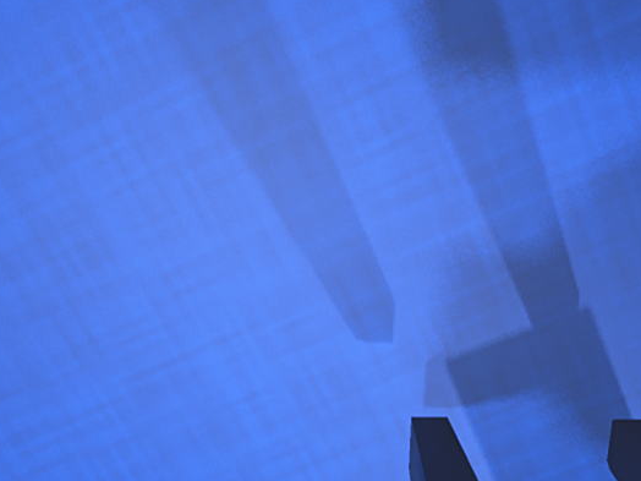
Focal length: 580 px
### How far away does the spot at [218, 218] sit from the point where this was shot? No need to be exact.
11 cm.

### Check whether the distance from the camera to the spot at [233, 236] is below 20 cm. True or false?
True.

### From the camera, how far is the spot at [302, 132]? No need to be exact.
10 cm.

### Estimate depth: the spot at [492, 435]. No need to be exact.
12 cm.

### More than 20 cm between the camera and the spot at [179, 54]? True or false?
False.

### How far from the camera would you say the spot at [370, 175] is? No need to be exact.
11 cm.

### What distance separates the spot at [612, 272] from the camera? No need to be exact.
11 cm.

